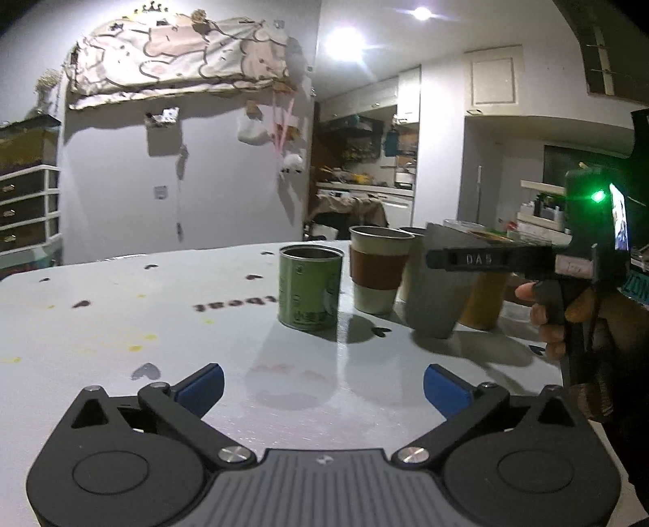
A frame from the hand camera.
Suppose the cluttered kitchen and the sleeved cup were aligned directly in front of the lens, one behind the other. Which would be hidden, the cluttered kitchen or the sleeved cup?
the cluttered kitchen

Drag the cartoon-print fabric at <170, 57> horizontally toward the nearest side edge of the frame. Which of its sides is at the front, right or left?
left

